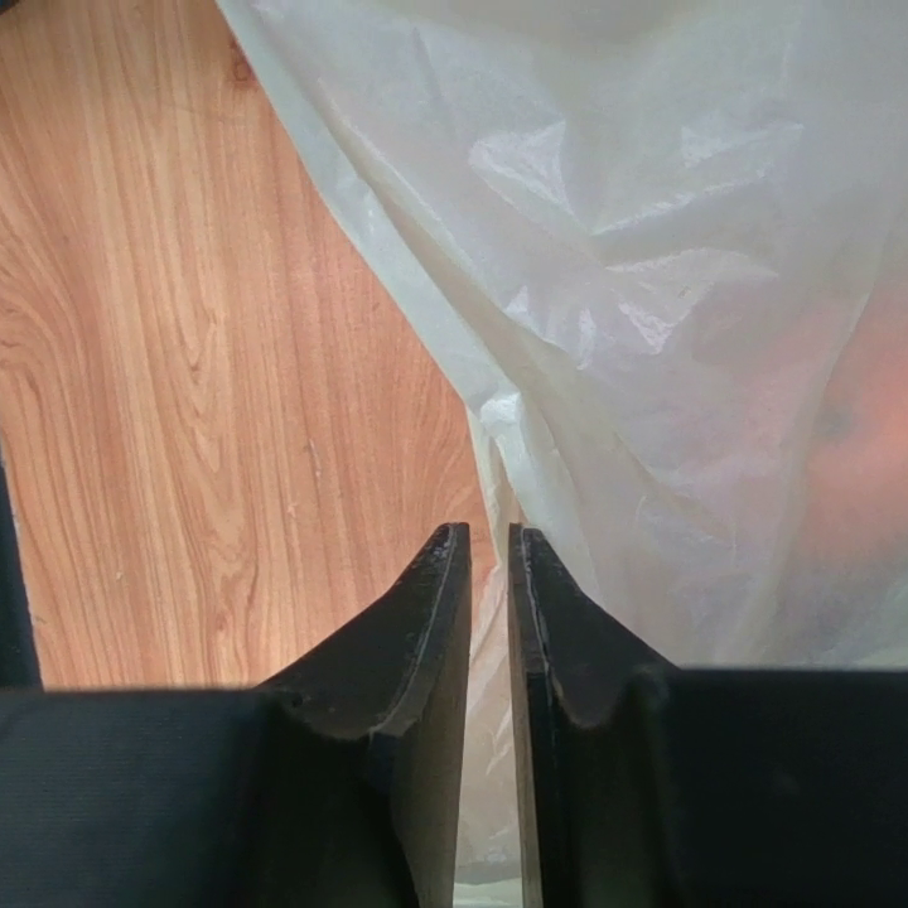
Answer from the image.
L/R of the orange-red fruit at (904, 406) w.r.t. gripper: right
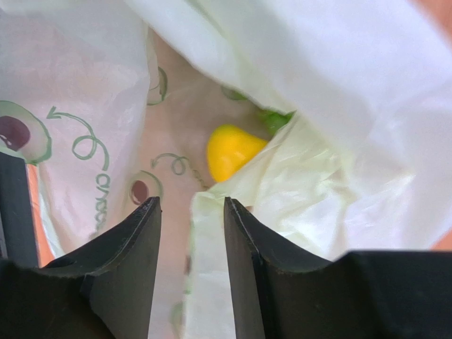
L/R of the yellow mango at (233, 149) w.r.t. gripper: right
